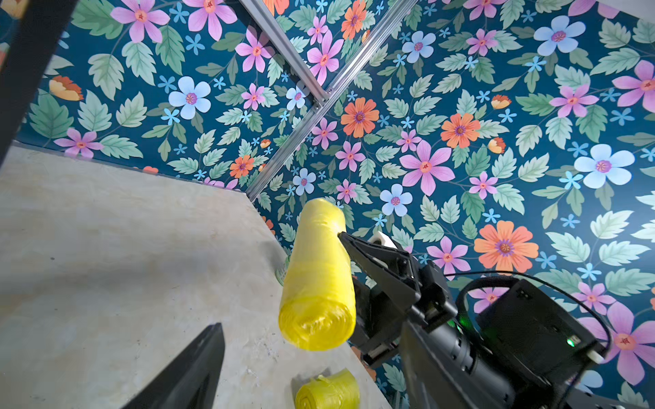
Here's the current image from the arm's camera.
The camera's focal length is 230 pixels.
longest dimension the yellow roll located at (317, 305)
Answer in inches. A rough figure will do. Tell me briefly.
Best guess, 5 inches.

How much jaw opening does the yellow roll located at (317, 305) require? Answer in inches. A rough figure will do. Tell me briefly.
I'd put it at 2 inches.

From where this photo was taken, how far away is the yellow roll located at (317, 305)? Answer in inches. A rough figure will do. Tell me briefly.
The depth is 5 inches.

